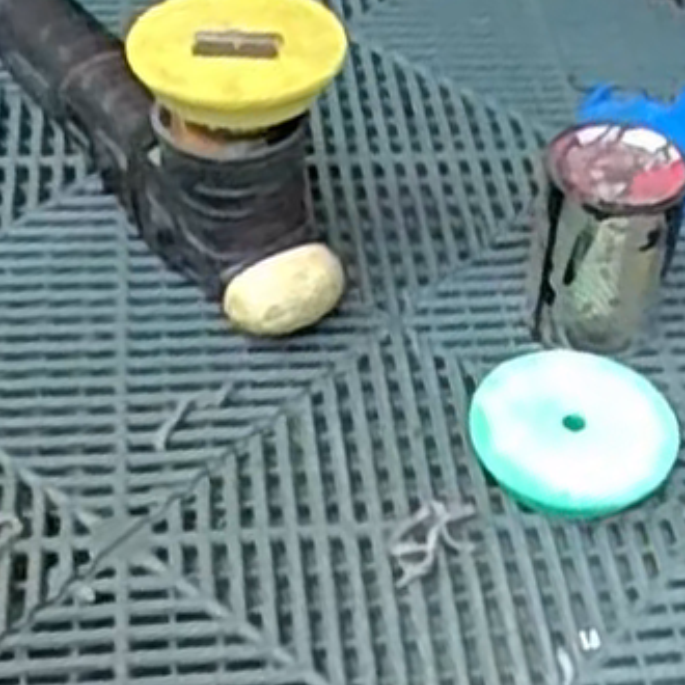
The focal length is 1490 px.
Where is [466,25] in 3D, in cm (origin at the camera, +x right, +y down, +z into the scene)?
(8.3, -21.4, 100.1)

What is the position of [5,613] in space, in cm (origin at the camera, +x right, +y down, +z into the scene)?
(-14.1, 11.4, 64.3)

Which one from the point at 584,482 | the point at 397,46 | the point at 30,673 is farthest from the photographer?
the point at 397,46

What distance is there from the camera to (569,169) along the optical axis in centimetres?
73.6

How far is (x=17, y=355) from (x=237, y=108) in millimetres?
174

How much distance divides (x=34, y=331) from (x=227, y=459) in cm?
13.0

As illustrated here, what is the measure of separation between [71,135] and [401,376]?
0.793 feet

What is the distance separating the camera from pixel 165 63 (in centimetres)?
69.0

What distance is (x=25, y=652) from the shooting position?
627 millimetres

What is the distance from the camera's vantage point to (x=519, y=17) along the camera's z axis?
100.3 centimetres

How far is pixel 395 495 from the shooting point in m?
0.708

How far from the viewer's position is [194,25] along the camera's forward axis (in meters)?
0.701

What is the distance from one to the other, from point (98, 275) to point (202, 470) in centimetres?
13.9

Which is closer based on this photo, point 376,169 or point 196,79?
point 196,79

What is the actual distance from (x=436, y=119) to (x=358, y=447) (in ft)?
0.885

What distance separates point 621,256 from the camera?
729mm

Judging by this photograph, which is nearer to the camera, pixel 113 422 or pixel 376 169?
pixel 113 422

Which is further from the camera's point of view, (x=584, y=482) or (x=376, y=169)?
(x=376, y=169)

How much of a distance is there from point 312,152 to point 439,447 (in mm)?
229

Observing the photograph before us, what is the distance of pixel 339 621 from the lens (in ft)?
2.151

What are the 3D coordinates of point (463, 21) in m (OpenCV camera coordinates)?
(0.082, -0.218, 1.006)

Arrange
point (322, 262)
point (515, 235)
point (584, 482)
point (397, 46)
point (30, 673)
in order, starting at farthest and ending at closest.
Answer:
point (397, 46), point (515, 235), point (322, 262), point (584, 482), point (30, 673)

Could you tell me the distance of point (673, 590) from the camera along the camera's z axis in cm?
66.9
